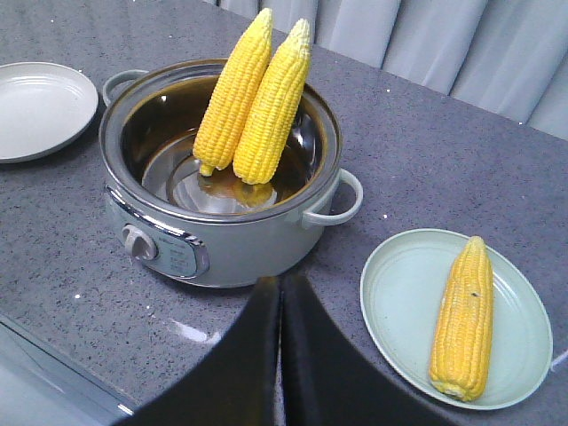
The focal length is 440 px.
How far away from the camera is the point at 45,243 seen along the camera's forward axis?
489 millimetres

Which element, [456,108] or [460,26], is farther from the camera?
[456,108]

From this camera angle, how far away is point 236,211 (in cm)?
49.9

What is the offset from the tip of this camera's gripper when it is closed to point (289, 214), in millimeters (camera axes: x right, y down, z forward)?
(5, -17, 269)

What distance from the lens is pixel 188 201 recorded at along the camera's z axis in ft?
1.621

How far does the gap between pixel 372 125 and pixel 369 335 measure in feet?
1.117

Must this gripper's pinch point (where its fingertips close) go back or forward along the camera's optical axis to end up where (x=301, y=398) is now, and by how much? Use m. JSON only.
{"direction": "back", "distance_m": 0.052}

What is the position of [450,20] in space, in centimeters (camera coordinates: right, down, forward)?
(25.2, -27.0, 67.1)

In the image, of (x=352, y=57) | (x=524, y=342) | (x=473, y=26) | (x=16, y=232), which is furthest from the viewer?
(x=352, y=57)

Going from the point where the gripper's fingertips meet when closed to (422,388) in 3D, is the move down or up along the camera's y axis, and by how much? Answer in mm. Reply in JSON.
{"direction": "down", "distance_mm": 141}

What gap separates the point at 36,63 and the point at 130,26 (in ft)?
0.650

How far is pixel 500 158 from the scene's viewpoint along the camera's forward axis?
65.8 centimetres

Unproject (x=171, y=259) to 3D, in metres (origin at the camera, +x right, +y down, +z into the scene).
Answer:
(-0.101, 0.055, 0.399)

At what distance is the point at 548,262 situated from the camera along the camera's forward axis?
1.777ft

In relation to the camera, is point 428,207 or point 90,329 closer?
point 90,329

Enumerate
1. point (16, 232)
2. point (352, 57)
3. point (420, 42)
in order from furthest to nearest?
point (352, 57) → point (420, 42) → point (16, 232)

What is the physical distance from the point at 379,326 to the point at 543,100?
1.560 feet

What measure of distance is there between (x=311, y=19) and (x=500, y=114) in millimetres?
354

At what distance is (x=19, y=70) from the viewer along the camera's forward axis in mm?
635

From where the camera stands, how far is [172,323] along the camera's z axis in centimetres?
44.5

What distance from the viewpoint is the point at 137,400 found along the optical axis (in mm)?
398

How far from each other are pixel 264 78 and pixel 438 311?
1.023 ft

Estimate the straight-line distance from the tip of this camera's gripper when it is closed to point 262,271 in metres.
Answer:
0.314

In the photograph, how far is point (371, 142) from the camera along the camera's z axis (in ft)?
2.143

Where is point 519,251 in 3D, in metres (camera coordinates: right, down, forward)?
(0.290, 0.065, 0.547)

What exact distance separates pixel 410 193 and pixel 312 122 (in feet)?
0.630

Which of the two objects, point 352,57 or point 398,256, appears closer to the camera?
point 398,256
